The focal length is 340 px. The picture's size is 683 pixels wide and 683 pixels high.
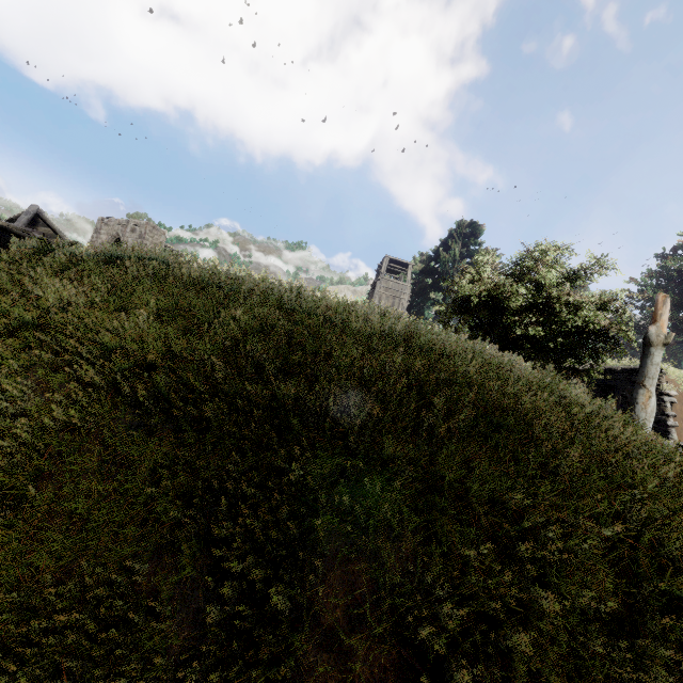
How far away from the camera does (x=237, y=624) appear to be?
141 cm

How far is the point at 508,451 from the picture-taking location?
1931 mm

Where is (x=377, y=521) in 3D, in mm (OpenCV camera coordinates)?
(163, 820, 1558)

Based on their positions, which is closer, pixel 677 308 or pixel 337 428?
pixel 337 428

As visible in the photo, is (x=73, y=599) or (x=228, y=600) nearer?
(x=228, y=600)

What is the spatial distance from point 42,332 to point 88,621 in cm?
210

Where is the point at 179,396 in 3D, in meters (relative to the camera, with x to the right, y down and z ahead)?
(-0.97, 0.33, 2.05)

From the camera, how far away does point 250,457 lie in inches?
74.2

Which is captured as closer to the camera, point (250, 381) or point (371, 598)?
point (371, 598)

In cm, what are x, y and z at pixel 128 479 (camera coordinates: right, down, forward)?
(-108, 70, 174)

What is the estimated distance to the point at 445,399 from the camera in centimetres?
190

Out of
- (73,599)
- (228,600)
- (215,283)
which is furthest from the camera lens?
(215,283)

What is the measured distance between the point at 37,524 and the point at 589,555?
2619 millimetres

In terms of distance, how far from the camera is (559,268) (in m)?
12.7

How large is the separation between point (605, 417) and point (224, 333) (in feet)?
9.10

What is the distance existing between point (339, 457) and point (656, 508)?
153 centimetres

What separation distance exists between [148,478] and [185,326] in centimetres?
100

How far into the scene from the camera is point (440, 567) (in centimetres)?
146

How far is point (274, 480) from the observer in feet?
5.45

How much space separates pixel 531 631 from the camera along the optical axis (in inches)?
54.9

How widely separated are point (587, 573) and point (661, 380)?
50.9 feet

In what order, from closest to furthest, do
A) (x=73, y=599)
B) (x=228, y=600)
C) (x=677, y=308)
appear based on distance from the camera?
(x=228, y=600), (x=73, y=599), (x=677, y=308)

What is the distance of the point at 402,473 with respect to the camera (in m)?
1.72
